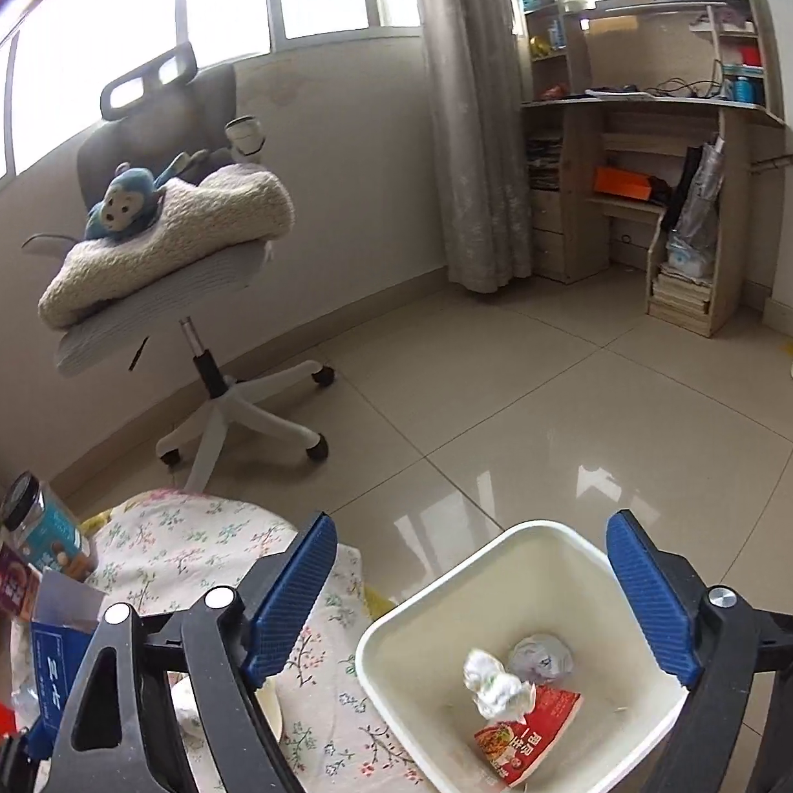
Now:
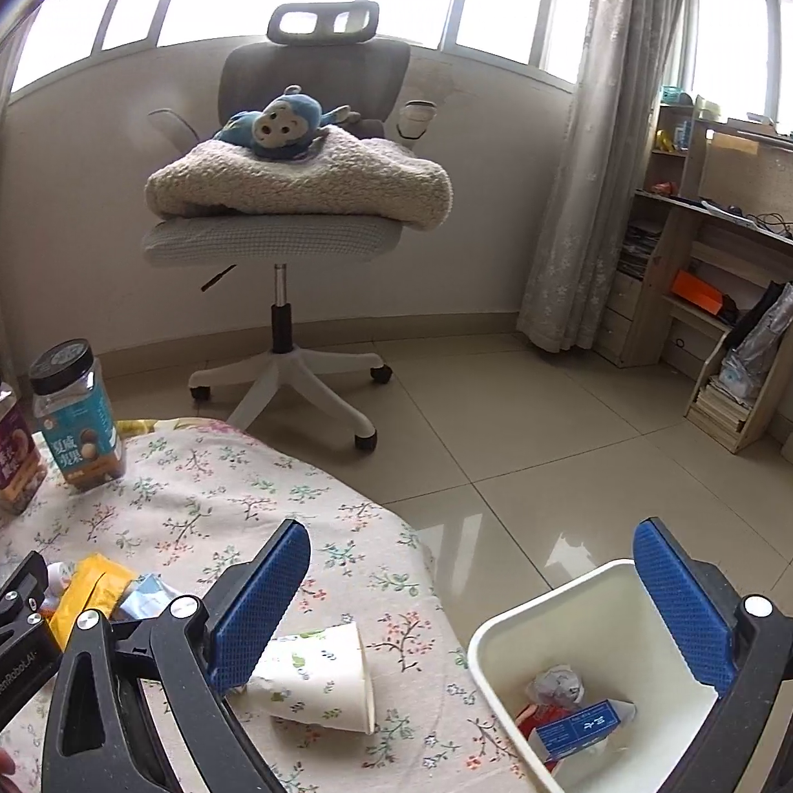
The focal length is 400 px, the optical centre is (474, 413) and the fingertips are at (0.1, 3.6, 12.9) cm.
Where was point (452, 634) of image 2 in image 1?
[344, 643]
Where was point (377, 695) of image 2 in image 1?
[284, 710]
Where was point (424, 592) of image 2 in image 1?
[319, 605]
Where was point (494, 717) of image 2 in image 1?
[385, 723]
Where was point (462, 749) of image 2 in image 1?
[356, 756]
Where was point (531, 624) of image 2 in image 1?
[432, 613]
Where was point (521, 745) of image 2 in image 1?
[411, 751]
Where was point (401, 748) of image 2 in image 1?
[308, 758]
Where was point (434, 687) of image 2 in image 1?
[327, 698]
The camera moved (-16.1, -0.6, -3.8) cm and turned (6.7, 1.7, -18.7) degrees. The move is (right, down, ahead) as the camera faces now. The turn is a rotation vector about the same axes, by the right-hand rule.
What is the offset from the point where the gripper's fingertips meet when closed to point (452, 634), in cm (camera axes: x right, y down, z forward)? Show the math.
Match in image 1: (344, 643)
Lens distortion: too large to triangulate
Depth by eye ~ 29.8 cm
Right of the camera ~ -1.9 cm
Down from the camera ~ 18.6 cm
Offset = (right, down, depth) - fingertips = (-1.9, 18.6, 29.8) - (0.1, 3.6, 12.9) = (-2.0, 15.0, 16.9) cm
Between the fingers? no
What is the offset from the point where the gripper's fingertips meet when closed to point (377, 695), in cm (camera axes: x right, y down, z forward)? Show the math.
Match in image 1: (284, 710)
Lens distortion: too large to triangulate
Depth by eye ~ 23.3 cm
Right of the camera ~ -7.1 cm
Down from the camera ~ 20.6 cm
Offset = (right, down, depth) - fingertips = (-7.1, 20.6, 23.3) - (0.1, 3.6, 12.9) = (-7.2, 17.0, 10.4) cm
Between the fingers? no
